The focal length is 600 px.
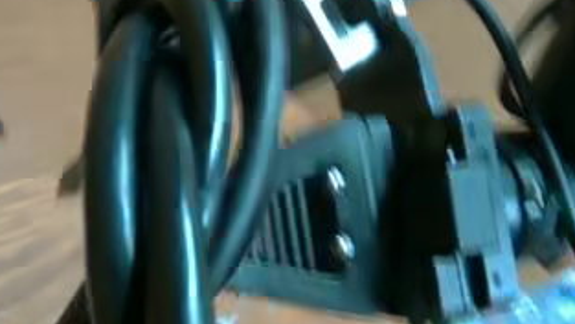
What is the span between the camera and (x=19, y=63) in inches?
21.33

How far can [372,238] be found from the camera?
0.198 meters

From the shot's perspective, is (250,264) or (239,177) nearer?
(239,177)

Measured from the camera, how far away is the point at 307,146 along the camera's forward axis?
0.195 m

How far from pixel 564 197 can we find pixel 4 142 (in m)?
0.425

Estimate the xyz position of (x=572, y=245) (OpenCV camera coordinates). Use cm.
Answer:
(10.4, 3.1, 23.6)

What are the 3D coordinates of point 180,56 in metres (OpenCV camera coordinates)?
(-0.013, -0.013, 0.072)

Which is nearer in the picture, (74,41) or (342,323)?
(74,41)

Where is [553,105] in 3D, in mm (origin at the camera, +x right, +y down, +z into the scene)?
(100, -21, 241)

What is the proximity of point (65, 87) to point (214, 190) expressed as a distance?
1.828 ft

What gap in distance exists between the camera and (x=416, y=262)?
0.640 feet

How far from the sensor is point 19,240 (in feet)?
1.476

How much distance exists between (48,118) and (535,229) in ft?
1.459

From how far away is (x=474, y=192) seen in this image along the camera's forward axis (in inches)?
7.44

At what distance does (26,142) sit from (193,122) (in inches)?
19.19

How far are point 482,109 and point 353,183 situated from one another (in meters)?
0.045

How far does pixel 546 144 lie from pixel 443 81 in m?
0.683

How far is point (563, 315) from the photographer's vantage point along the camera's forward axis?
94.3cm

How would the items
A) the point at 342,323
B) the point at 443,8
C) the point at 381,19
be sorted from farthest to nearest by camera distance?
1. the point at 443,8
2. the point at 342,323
3. the point at 381,19

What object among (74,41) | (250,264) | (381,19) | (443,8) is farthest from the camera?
(443,8)

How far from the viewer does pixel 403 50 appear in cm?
21.8

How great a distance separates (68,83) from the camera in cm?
58.4

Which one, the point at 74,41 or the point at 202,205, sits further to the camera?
the point at 74,41
